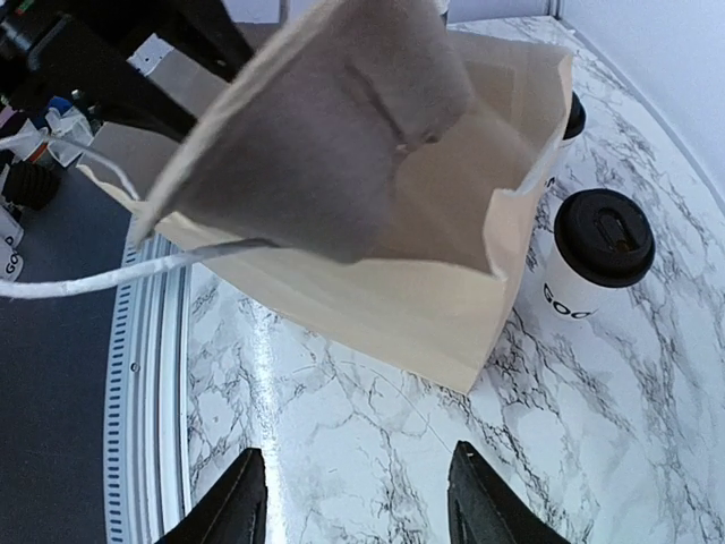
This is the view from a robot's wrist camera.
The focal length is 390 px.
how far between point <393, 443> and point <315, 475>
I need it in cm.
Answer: My estimate is 7.7 cm.
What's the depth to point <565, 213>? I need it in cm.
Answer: Roughly 27.2 cm.
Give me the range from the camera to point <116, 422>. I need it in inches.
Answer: I'd say 14.8 in.
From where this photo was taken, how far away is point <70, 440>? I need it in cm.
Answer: The camera is 37.1 cm from point <70, 440>.
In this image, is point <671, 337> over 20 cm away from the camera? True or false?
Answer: True.
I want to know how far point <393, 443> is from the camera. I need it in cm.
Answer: It's about 32.2 cm away.
